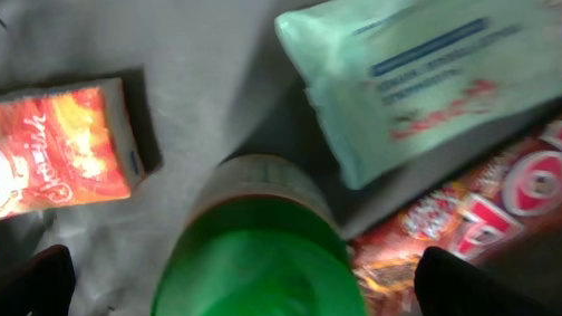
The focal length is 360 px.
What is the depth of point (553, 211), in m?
0.162
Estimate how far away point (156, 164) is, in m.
0.187
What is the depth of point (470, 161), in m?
0.176
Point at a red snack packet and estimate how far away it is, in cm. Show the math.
Position in the image: (524, 193)
Edges: (463, 175), (507, 246)
Span in the image = √((507 - 463)² + (246 - 175)²) = 84 px
True span ≈ 3.9 cm
Distance from the camera = focal length · true span / span in the image = 360 · 3.9 / 84 = 16.7 cm
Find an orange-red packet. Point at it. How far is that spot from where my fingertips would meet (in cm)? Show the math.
Where the fingertips would meet: pixel (237, 267), depth ≈ 9.5 cm
Orange-red packet: pixel (46, 144), depth ≈ 15.6 cm
Forward = object depth - fingertip depth = 15.6 - 9.5 = 6.1 cm
Right of the fingertips ≈ -8.3 cm
Down from the fingertips ≈ -3.1 cm
Straight-line distance = √(forward² + right² + down²) = √(6.1² + (-8.3)² + (-3.1)²) = 10.8 cm
